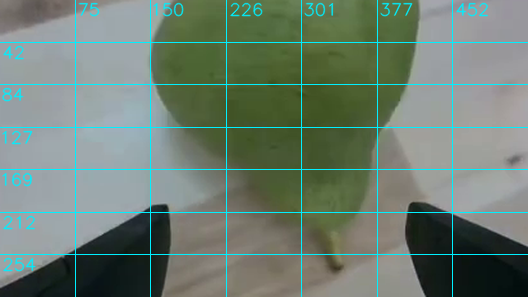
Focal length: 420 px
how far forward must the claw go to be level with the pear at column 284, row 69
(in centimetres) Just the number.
1.3
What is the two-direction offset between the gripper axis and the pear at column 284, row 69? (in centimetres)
left by 0.1 and up by 3.8
